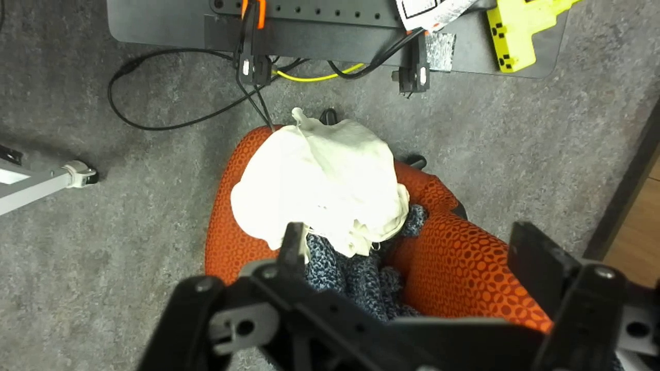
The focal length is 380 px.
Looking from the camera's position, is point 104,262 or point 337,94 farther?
point 104,262

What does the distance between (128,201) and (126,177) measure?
0.302 ft

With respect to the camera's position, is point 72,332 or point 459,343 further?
point 72,332

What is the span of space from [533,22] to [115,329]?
5.865 ft

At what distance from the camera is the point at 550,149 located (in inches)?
51.45

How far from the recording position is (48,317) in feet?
5.16

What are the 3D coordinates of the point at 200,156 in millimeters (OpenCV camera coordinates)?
(-476, -106, 1372)

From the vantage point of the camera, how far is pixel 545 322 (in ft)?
1.42

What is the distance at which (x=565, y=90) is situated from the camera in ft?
4.08

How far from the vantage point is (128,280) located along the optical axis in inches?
59.57

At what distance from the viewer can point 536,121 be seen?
1.28m

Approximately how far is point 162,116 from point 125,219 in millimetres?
433

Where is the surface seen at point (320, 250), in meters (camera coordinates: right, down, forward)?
(-0.024, 0.138, 0.809)

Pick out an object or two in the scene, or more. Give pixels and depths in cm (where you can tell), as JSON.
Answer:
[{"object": "clamp", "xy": [254, 70], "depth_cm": 49.4}, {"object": "desk", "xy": [160, 23], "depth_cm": 52.1}, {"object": "black cable", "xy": [133, 63]}, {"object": "floor", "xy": [155, 196], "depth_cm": 141.4}]

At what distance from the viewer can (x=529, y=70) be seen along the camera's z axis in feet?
1.68

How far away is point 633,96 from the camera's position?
123.7 cm

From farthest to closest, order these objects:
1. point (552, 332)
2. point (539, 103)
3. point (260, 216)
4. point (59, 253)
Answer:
point (59, 253) > point (539, 103) > point (260, 216) > point (552, 332)

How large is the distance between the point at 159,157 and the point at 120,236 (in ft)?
1.19
